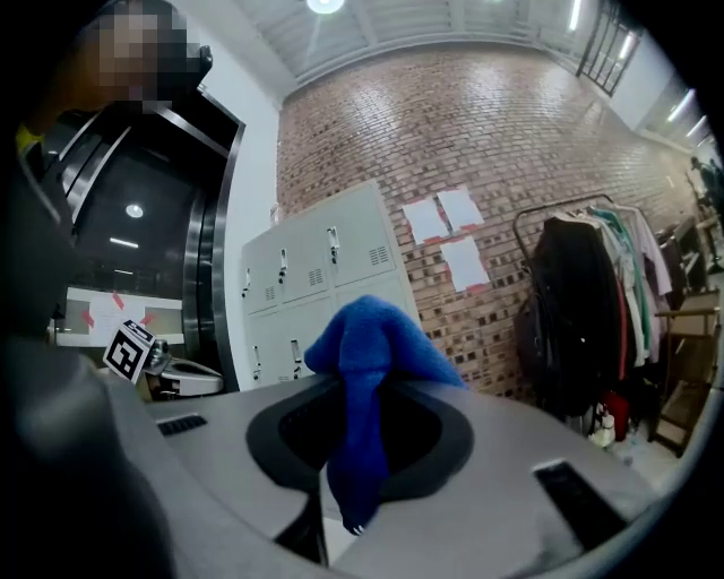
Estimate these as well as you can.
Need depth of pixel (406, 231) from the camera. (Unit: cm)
Roughly 105.6 cm from the viewpoint.
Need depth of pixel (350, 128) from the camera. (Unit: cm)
Roughly 132.7 cm from the viewpoint.
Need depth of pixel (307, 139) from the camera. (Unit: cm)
Roughly 149.1 cm from the viewpoint.
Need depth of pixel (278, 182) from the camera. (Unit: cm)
Roughly 151.7 cm from the viewpoint.
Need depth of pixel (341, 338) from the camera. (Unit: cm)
Roughly 9.7 cm from the viewpoint.
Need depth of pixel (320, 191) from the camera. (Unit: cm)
Roughly 131.5 cm from the viewpoint.
